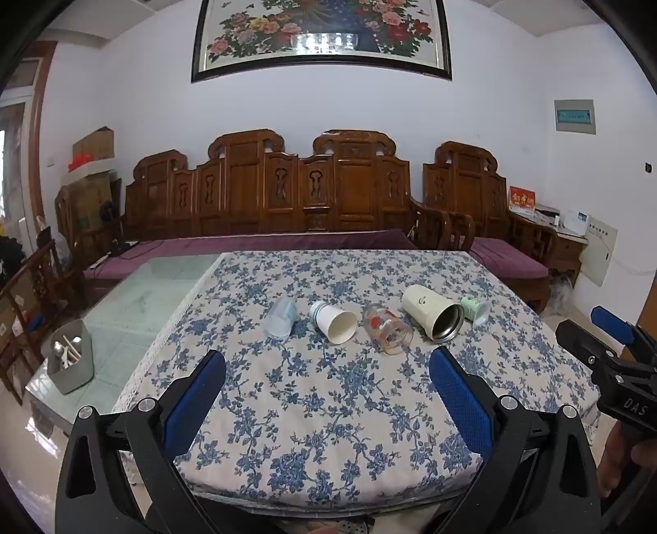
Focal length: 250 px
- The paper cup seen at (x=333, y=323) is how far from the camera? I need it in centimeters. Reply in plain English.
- The paper cup seen at (x=333, y=323) is at a depth of 46.7 cm.
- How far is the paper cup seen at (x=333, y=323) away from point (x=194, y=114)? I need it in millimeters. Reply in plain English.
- Between the paper cup seen at (x=333, y=323) and point (x=194, y=114), the distance is 1777 mm.
